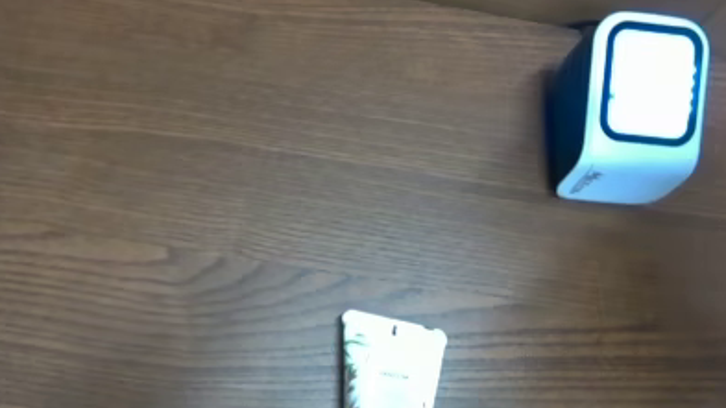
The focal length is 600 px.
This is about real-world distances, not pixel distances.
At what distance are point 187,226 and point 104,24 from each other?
0.610 feet

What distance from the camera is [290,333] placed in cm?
41.8

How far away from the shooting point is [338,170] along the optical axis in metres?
0.47

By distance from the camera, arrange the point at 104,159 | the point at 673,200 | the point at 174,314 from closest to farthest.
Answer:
1. the point at 174,314
2. the point at 104,159
3. the point at 673,200

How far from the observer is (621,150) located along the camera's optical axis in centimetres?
44.8

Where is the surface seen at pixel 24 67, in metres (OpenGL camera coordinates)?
(-0.264, 0.107, -0.450)

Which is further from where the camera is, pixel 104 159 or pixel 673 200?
pixel 673 200

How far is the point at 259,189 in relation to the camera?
45.2 centimetres

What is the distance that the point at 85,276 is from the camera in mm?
404

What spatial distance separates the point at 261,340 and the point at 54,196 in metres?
0.18

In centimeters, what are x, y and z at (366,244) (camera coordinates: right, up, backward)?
(0.2, -3.1, -45.3)

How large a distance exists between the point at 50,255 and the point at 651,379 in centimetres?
44.9

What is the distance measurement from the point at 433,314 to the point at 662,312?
0.18 m

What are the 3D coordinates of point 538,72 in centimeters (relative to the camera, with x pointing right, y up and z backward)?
(14.9, 11.2, -53.9)

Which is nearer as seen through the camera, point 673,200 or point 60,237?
point 60,237

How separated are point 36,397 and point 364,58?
359 millimetres

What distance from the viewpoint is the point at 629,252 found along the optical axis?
0.49 m

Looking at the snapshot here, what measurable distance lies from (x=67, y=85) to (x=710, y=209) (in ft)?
1.74

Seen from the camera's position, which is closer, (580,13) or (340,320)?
(340,320)

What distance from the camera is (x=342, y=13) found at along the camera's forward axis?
1.713ft

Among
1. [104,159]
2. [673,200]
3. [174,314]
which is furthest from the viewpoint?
[673,200]

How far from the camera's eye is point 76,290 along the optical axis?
39.9 cm

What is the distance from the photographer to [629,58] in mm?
454
